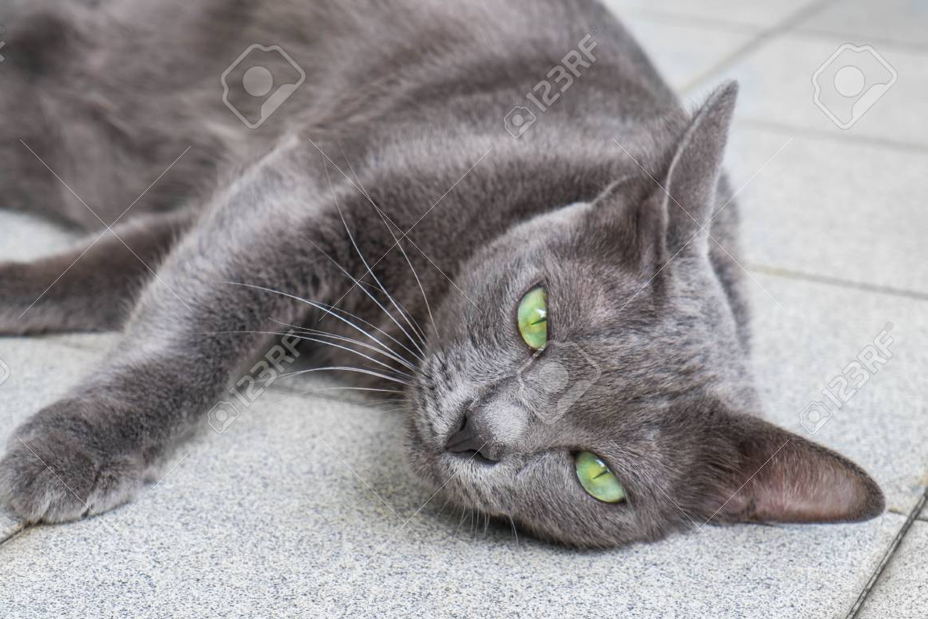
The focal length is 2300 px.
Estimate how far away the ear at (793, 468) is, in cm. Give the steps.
Edge pixels: (701, 487), (883, 492)
True size ≈ 5.1 cm
Apparent size = √((883 − 701)² + (492 − 487)²) = 182 px
Distance from the camera = focal length × true size ÷ apparent size = 2300 × 5.1 ÷ 182 = 64.5 cm
